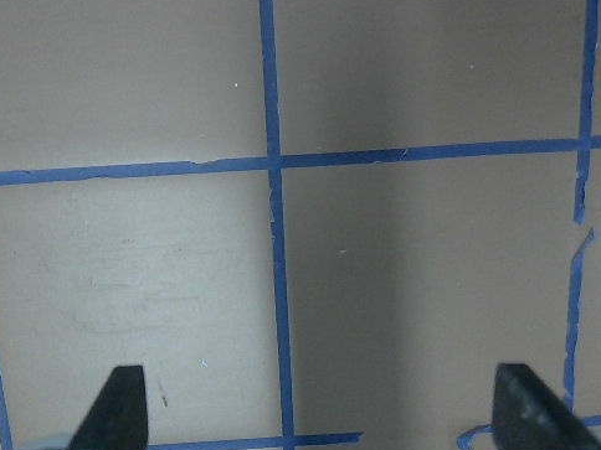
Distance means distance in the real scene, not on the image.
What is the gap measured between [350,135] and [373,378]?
203mm

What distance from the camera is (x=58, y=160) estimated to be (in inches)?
17.16

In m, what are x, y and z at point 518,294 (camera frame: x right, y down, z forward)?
(0.177, 0.057, 0.479)

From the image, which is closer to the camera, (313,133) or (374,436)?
(313,133)

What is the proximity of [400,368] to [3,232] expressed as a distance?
1.110 ft

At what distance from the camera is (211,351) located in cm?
47.4

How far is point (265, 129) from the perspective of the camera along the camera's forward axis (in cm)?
44.0

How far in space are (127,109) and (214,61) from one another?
74 mm

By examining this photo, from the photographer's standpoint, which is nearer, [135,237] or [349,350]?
[135,237]

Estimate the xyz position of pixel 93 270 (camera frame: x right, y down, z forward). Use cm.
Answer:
(-16.4, 3.7, 45.5)

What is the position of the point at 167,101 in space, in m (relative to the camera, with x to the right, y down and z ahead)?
(-0.100, -0.093, 0.432)

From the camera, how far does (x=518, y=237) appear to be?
46.9 centimetres

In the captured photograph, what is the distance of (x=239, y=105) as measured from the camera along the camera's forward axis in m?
0.436

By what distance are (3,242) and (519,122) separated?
41.0 cm

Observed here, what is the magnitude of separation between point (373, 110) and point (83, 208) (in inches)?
9.22

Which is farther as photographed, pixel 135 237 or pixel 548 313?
pixel 548 313

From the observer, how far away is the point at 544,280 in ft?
1.567

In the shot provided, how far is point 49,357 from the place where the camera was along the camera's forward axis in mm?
467

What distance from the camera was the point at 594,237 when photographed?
18.62 inches

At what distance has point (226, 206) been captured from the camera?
451mm

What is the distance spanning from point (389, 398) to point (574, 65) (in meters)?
0.300
